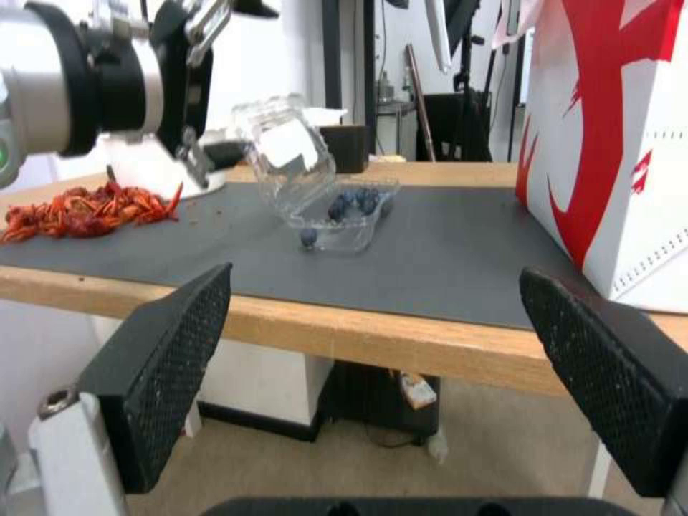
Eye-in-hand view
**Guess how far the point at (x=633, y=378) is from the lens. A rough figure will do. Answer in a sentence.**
The point at (x=633, y=378) lies at roughly 7cm from the camera.

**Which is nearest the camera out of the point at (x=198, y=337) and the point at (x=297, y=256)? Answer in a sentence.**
The nearer to the camera, of the point at (x=198, y=337) and the point at (x=297, y=256), is the point at (x=198, y=337).

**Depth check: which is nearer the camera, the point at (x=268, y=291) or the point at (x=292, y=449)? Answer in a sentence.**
When the point at (x=268, y=291) and the point at (x=292, y=449) are compared by distance to the camera, the closer is the point at (x=268, y=291).

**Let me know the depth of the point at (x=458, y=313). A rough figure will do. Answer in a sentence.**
The z-distance from the camera to the point at (x=458, y=313) is 26cm.

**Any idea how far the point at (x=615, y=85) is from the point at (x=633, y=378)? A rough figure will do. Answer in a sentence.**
The estimated distance from the point at (x=633, y=378) to the point at (x=615, y=85) is 25cm.

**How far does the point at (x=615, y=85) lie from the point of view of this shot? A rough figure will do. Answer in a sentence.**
The photo places the point at (x=615, y=85) at a depth of 25cm.

